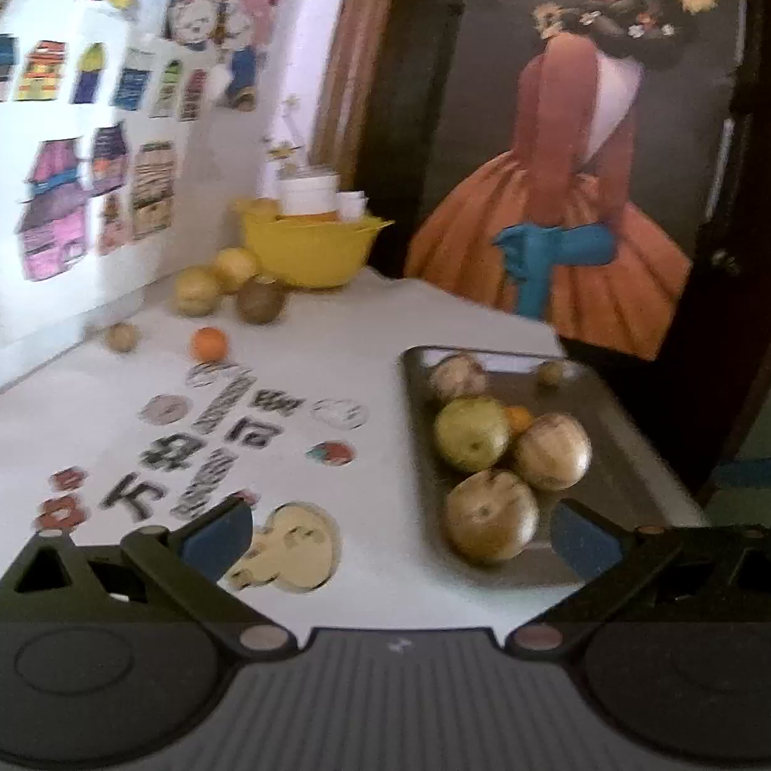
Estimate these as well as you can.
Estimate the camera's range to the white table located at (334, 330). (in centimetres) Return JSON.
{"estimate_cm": 50.1}
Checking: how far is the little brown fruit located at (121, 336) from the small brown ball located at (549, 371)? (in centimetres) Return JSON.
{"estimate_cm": 40.4}
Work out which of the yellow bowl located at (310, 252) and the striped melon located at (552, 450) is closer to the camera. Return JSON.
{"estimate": "striped melon"}
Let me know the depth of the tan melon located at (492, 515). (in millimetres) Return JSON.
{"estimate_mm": 233}
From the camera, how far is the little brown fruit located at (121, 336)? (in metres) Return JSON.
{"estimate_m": 0.354}
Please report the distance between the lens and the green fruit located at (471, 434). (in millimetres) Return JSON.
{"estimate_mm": 293}
